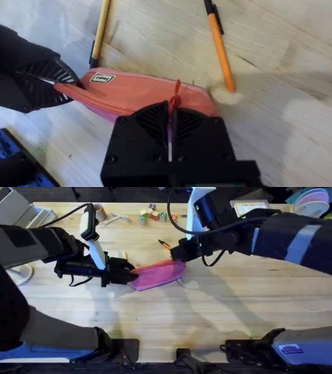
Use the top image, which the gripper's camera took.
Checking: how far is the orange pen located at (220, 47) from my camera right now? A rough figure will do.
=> Its depth is about 262 mm.
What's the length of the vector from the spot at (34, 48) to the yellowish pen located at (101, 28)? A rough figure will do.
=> It comes to 119 mm.
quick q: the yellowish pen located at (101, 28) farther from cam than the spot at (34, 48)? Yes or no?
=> Yes.
